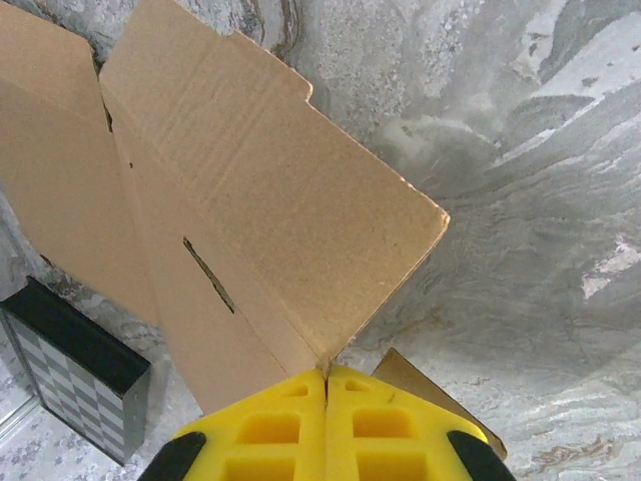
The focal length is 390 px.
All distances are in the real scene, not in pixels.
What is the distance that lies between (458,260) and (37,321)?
0.453m

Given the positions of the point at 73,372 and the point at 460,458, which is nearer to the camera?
the point at 460,458

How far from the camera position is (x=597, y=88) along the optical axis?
121 mm

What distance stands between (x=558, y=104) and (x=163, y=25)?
150 millimetres

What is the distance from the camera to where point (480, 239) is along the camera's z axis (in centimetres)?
16.9

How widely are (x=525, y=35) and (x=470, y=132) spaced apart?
0.115 ft

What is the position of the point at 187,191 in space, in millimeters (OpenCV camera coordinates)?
(-48, -17, 138)

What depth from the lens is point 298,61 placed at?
0.159 metres

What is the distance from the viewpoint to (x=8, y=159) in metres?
0.297

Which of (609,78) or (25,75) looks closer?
(609,78)

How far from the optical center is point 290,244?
111 millimetres

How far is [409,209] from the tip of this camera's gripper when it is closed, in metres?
0.048

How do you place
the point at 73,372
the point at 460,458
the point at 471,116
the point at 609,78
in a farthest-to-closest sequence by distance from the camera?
the point at 73,372, the point at 471,116, the point at 609,78, the point at 460,458

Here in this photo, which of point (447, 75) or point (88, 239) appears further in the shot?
point (88, 239)

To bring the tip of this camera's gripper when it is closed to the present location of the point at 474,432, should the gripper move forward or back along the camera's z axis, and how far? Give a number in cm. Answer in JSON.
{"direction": "back", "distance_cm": 3.0}

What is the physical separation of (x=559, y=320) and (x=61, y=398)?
25.66 inches

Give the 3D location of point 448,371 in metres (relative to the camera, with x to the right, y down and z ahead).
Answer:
(0.073, 0.076, 0.226)

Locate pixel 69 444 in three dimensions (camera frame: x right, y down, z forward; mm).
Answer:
(-498, 402, 764)

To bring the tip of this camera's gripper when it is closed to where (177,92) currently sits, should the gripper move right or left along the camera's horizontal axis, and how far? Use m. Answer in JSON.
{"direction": "left", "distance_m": 0.056}

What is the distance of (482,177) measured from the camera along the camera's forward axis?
153 mm

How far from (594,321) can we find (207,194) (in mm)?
167

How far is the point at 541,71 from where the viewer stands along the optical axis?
12.5cm

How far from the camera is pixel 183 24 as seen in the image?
0.150m

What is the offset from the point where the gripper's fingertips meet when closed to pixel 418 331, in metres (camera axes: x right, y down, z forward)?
(0.053, 0.015, 0.125)

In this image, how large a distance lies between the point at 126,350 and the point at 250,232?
0.394 metres

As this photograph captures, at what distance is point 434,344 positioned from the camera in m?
0.219

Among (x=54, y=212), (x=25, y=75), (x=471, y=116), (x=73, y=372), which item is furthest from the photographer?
(x=73, y=372)
